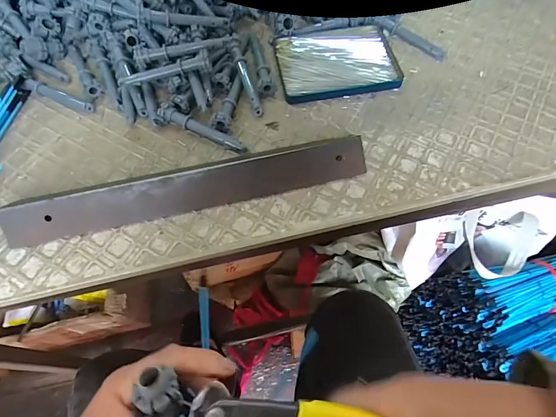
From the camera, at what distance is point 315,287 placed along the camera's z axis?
939 millimetres

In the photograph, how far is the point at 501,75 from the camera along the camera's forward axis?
38.2 centimetres

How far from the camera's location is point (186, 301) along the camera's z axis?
3.398ft

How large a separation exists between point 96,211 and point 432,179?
301 mm

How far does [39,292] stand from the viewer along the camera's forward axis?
0.932 ft

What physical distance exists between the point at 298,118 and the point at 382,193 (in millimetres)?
117

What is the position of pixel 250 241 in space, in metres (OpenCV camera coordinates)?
(-0.023, 0.029, 0.301)

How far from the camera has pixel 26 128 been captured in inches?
14.30

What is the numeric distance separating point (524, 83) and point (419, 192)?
0.624ft

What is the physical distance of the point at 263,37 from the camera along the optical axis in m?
0.424

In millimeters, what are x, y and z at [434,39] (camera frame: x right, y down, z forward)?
(183, -198, 408)

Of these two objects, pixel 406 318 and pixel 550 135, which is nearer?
pixel 550 135

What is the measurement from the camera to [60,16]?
0.403 metres

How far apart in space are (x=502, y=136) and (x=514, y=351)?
447 millimetres

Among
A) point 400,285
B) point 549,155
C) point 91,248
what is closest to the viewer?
point 91,248

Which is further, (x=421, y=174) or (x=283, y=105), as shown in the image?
(x=283, y=105)

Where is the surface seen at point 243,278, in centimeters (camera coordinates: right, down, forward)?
(-10.0, 20.0, 100.3)

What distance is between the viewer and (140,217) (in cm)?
31.0

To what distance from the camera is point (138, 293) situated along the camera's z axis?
91.9 cm

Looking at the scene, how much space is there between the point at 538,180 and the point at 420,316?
0.582 meters

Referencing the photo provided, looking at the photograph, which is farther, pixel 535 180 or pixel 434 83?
pixel 434 83

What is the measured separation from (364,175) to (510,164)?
0.456 feet

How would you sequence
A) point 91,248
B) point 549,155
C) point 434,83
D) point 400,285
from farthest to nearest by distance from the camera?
point 400,285
point 434,83
point 549,155
point 91,248
